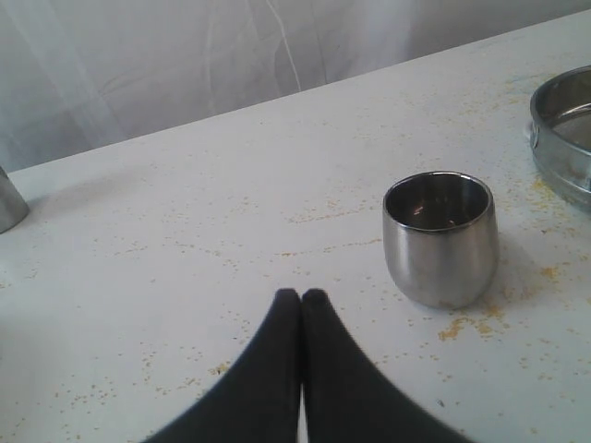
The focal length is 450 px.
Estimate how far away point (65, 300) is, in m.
0.419
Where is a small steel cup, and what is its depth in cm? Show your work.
Pixel: (440, 221)
Opposite edges: (440, 172), (440, 306)
Size in the image = 306 - 172 = 134 px
Actual size ≈ 9.0 cm
Distance = focal length * actual size / size in the image = 450 * 9.0 / 134 = 30.2 cm
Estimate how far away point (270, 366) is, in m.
0.080
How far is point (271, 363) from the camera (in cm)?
8.1
